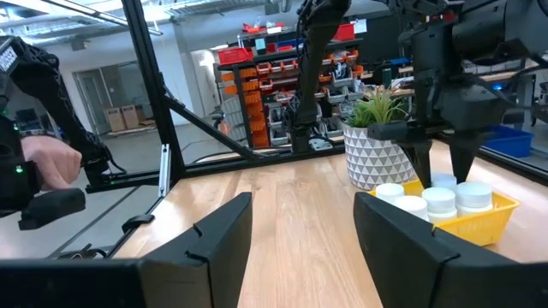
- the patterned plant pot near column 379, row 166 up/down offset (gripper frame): 14.3 cm down
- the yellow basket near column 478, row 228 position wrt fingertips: 22.3 cm right, 13.5 cm down, 17.3 cm forward
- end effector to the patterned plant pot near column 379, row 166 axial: 37.5 cm
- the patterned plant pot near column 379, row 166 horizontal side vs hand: right
